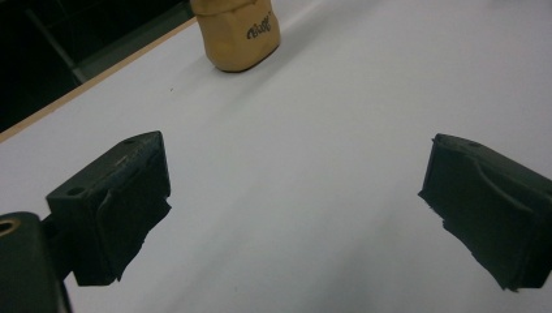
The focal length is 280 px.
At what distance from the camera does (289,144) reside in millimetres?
203

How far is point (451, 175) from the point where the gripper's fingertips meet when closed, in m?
0.054

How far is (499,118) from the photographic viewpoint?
0.172 meters

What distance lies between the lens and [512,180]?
0.064m

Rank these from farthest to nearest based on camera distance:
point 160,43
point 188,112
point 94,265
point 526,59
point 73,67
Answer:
point 73,67, point 160,43, point 188,112, point 526,59, point 94,265

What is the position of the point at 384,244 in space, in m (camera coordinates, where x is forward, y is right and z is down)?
(0.137, 0.053, 0.043)

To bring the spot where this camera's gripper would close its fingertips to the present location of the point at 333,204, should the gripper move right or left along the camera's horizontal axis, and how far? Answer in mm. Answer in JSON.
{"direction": "right", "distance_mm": 28}

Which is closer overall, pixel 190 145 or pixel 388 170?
pixel 388 170

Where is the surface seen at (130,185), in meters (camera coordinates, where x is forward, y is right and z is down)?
(0.077, -0.040, 0.008)

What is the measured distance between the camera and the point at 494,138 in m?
0.163

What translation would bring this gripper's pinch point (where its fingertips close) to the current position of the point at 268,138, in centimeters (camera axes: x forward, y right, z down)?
(10.5, -1.0, -0.9)

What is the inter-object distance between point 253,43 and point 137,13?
1.671 metres

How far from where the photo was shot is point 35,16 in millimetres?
1218

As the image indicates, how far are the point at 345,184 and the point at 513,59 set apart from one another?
0.539 feet

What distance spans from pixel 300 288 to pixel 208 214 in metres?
0.074

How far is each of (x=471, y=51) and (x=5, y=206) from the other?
40.7cm

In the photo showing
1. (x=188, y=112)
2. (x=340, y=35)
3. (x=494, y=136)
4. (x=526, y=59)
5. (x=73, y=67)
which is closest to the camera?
(x=494, y=136)

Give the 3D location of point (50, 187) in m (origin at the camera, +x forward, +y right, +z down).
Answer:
(0.242, -0.195, 0.026)

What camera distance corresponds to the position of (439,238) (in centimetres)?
13.2

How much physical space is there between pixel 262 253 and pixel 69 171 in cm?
20.9

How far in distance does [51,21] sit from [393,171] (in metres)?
1.689

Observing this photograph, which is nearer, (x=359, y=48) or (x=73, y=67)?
(x=359, y=48)

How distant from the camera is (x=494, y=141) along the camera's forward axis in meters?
0.162

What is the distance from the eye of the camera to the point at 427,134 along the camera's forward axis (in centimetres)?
17.7

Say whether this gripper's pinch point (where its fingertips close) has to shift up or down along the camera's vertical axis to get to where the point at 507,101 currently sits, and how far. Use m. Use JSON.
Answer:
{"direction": "up", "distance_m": 0.031}

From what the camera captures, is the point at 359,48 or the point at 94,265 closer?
the point at 94,265

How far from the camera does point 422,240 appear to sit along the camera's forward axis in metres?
0.133
